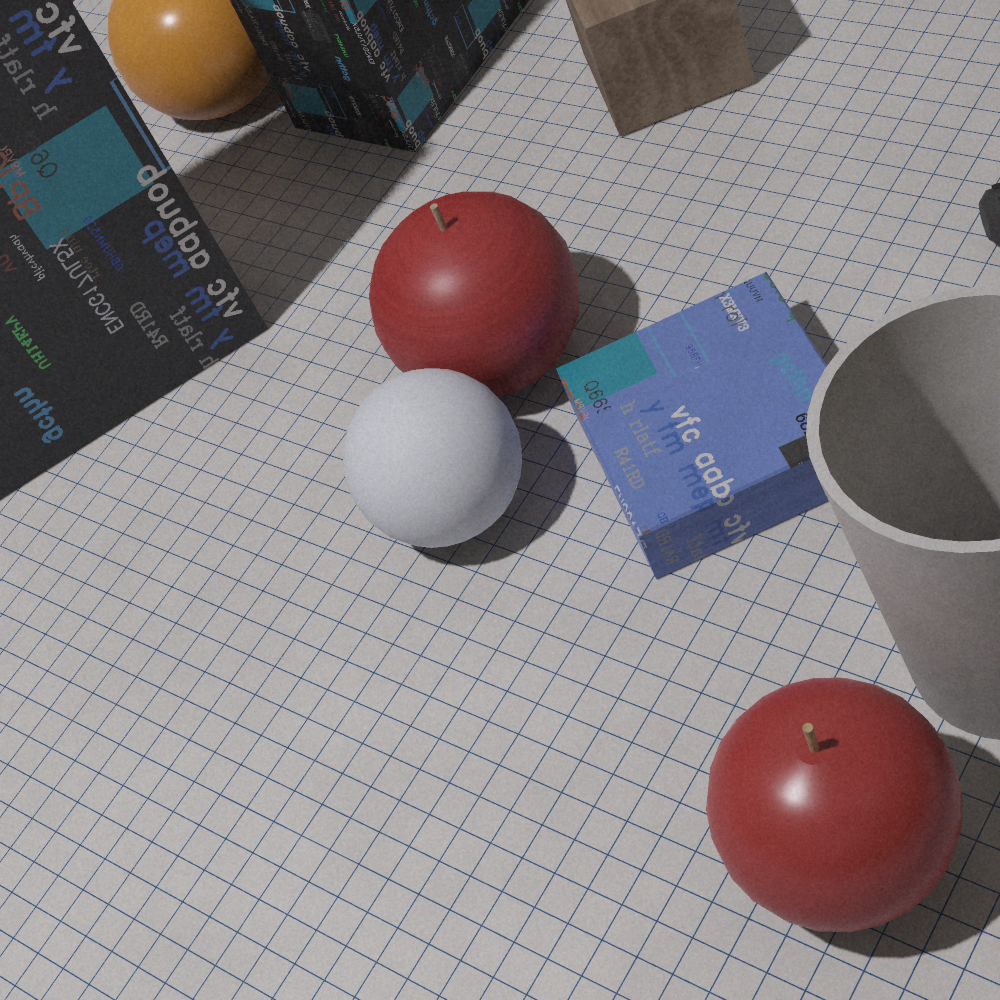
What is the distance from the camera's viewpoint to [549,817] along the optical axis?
0.502 meters

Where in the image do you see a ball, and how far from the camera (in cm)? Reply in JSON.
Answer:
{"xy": [432, 457], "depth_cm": 53.0}

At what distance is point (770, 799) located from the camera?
424 mm

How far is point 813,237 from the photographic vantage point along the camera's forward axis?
605mm

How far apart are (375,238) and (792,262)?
0.165 metres

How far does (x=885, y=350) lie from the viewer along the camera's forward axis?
436 mm

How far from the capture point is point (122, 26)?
0.706m

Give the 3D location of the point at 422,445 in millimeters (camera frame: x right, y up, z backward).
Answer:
(-23, 16, -530)

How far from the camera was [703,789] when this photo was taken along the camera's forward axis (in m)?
0.493

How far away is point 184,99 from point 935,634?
16.40 inches

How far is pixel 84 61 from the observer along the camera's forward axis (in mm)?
556

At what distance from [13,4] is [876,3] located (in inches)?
12.64

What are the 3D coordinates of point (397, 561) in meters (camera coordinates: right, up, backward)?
(-0.033, -0.020, -0.575)

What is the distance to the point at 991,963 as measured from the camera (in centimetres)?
44.1

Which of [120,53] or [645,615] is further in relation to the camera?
[120,53]

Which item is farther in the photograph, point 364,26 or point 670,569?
point 364,26

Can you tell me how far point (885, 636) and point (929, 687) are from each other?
0.125 feet

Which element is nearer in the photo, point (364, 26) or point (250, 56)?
point (364, 26)
